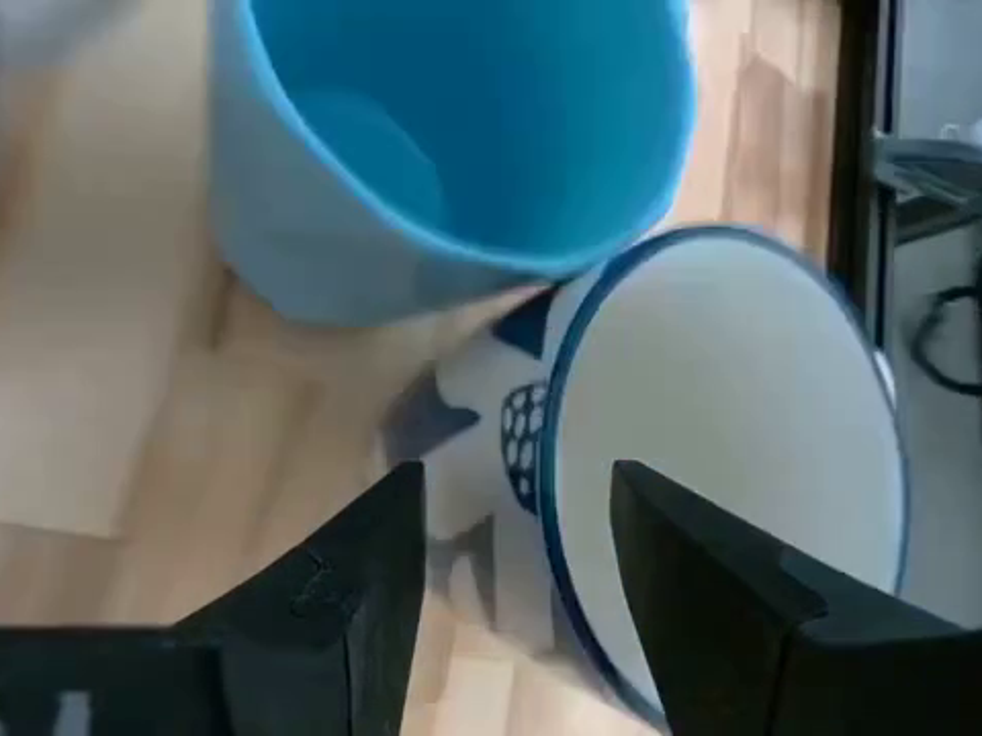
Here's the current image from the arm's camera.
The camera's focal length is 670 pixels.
Prompt: Drawing a vertical divider line midway between the leaf-print mug @ (684, 364) and the blue mug @ (449, 135), which side of it is the leaf-print mug @ (684, 364) on, left or right?
Response: Right

Prompt: If the leaf-print mug @ (684, 364) were nudged slightly to the left from the camera's view, would the leaf-print mug @ (684, 364) and the blue mug @ (449, 135) end up closer together or further apart?
Response: Closer together

